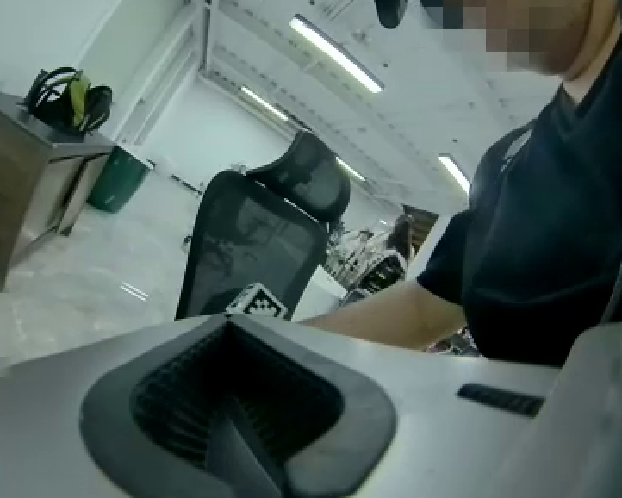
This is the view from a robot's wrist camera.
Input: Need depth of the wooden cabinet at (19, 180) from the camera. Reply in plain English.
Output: From where the picture was taken, the wooden cabinet at (19, 180) is about 53.1 centimeters away.
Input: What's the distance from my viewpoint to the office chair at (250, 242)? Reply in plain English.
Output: The camera is separated from the office chair at (250, 242) by 66.3 centimeters.
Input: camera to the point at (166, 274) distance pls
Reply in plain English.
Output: The camera is separated from the point at (166, 274) by 193.8 centimeters.
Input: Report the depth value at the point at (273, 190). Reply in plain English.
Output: Relative to the camera, the point at (273, 190) sits at a depth of 69.8 centimeters.
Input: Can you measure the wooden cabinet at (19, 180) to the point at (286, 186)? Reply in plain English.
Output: Going straight from the wooden cabinet at (19, 180) to the point at (286, 186) covers 97.4 centimeters.
